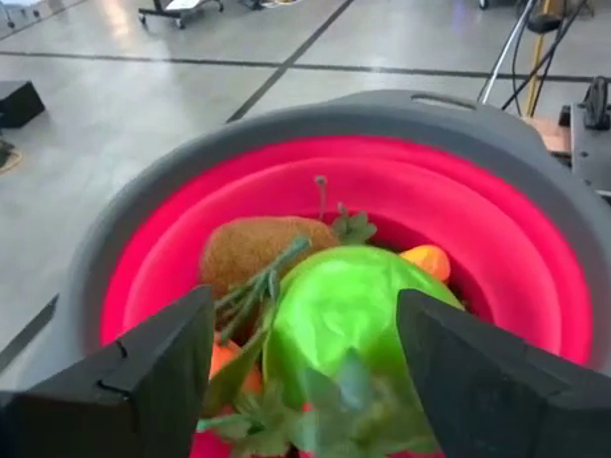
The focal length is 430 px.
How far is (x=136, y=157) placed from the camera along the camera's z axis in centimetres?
221.2

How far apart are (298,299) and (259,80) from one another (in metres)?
2.79

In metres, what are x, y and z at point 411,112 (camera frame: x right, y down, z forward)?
(0.052, -0.058, 0.218)

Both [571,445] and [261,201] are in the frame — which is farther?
[261,201]

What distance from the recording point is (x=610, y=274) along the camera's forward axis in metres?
0.14

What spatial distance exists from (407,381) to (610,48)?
10.422 feet

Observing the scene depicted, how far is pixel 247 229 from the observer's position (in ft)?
0.66

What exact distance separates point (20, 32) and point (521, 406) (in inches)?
206.71

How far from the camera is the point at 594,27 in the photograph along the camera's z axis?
110.61 inches

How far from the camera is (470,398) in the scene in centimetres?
7.8

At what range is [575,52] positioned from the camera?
260.7cm

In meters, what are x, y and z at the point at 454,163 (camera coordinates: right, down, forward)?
(0.071, -0.031, 0.214)

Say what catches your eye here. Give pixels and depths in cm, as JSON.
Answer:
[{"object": "green apple", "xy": [356, 317], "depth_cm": 13.6}, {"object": "kiwi", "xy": [258, 252], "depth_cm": 19.1}]

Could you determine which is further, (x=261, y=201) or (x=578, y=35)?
(x=578, y=35)

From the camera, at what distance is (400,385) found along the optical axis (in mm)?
121

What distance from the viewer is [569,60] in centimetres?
253.7

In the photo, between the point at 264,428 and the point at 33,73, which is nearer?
the point at 264,428

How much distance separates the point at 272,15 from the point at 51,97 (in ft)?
6.18
